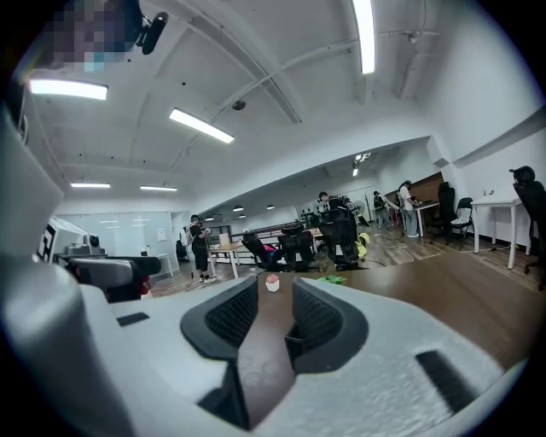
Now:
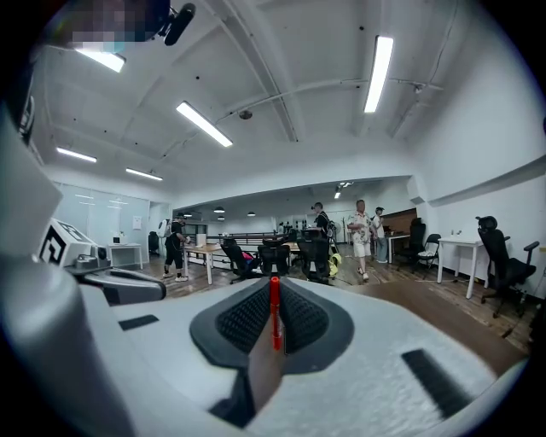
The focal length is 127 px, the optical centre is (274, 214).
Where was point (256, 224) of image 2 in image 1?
[278, 215]
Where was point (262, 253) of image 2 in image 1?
[284, 243]
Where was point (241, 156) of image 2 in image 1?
[245, 149]
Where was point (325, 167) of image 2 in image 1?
[335, 142]
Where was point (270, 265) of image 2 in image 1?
[293, 255]
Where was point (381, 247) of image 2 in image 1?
[411, 221]
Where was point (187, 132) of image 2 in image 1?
[189, 139]
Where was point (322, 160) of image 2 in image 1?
[330, 135]
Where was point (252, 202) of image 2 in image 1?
[267, 194]
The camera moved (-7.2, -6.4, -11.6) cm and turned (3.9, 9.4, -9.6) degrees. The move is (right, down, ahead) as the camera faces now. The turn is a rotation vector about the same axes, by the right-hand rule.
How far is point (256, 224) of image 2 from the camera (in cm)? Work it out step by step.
In image 1: (278, 215)
Lens distortion: small
With the camera's turn undone = (278, 215) rotated by (-3.9, -9.4, 9.6) degrees = (256, 223)
Shift in y = 223 - 224 = -1 px, too small to triangulate
Depth ≈ 506.1 cm
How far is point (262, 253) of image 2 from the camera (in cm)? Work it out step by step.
In image 1: (284, 243)
Lens distortion: small
With the camera's turn undone = (284, 243) rotated by (-3.9, -9.4, 9.6) degrees = (257, 252)
Shift in x = 257 - 262 = -5 px, too small to triangulate
Depth ≈ 209.2 cm
